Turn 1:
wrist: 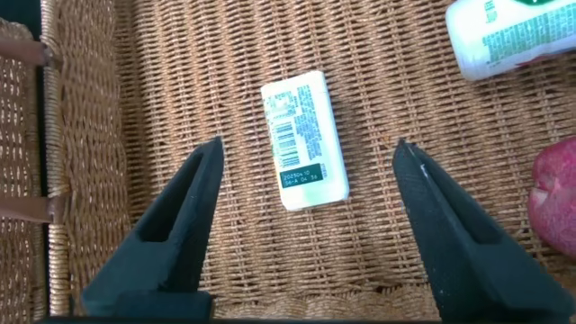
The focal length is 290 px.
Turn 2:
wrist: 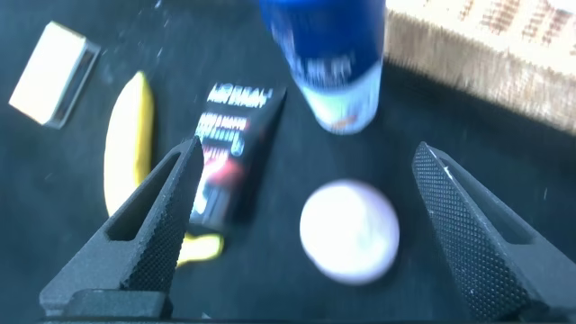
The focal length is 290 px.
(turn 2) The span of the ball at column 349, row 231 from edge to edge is 2.6 inches.
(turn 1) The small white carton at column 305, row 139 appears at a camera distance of 7.0 inches.
